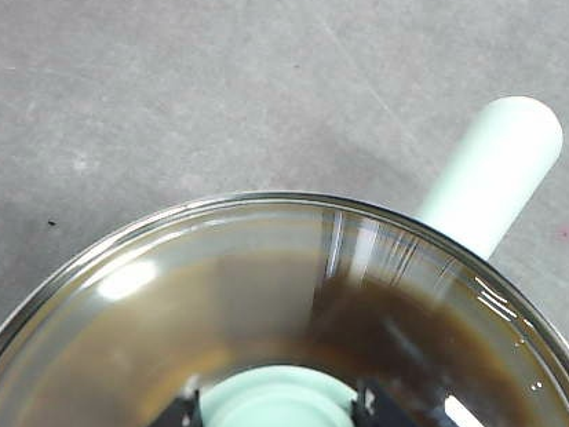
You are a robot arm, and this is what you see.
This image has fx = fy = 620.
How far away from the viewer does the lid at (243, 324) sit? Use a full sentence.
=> Along the camera's viewing axis, the lid at (243, 324) is 161 mm out.
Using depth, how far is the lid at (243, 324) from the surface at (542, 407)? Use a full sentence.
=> The real-world distance between the lid at (243, 324) and the surface at (542, 407) is approximately 76 mm.
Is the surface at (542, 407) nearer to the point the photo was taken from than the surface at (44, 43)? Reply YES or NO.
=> YES
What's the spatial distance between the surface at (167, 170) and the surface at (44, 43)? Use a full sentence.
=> Taking depth into account, the surface at (167, 170) and the surface at (44, 43) are 123 mm apart.
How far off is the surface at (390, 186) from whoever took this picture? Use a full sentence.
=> Seen from the camera, the surface at (390, 186) lies at a depth of 349 mm.
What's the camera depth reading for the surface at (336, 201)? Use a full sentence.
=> From where the picture was taken, the surface at (336, 201) is about 171 mm away.
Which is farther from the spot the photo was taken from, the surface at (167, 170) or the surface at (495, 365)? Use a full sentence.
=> Between the surface at (167, 170) and the surface at (495, 365), the more distant from the lens is the surface at (167, 170).
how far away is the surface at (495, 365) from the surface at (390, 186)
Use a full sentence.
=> The estimated distance from the surface at (495, 365) to the surface at (390, 186) is 202 mm.
